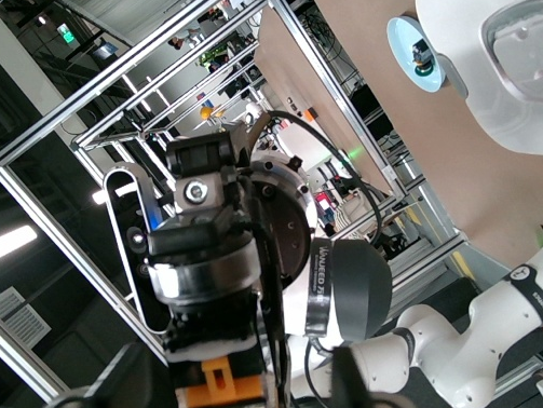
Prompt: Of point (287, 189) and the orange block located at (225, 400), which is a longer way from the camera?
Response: Point (287, 189).

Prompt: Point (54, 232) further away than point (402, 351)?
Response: Yes.

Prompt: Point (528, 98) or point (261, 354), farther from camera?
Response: Point (528, 98).

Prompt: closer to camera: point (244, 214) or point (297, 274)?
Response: Point (244, 214).

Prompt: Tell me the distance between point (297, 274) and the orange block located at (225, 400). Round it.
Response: Around 15 cm.

